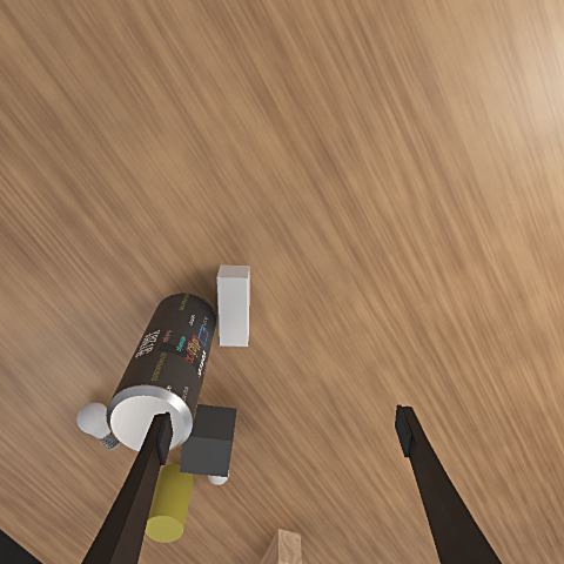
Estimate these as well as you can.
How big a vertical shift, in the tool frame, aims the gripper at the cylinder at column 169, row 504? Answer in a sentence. In the eye-in-hand camera, the up/down gap between the gripper's aim and the cylinder at column 169, row 504 is 10.5 inches down.
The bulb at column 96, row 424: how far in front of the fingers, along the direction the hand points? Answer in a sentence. Along the tool axis, the bulb at column 96, row 424 sits beyond the tool tip by 8.2 inches.
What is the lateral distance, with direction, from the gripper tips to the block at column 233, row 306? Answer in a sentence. Measured sideways from the fingers, the position of the block at column 233, row 306 is 1.4 inches to the left.
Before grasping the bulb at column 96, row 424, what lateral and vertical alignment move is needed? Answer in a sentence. To aim the arm at the bulb at column 96, row 424, jog it 6.5 inches to the left and 7.5 inches down.
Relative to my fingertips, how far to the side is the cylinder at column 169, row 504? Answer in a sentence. Compared with the fingertips, the cylinder at column 169, row 504 sits off to the side by 4.0 inches to the left.
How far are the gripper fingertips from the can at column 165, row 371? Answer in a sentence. The Euclidean distance from the gripper fingertips to the can at column 165, row 371 is 6.2 inches.
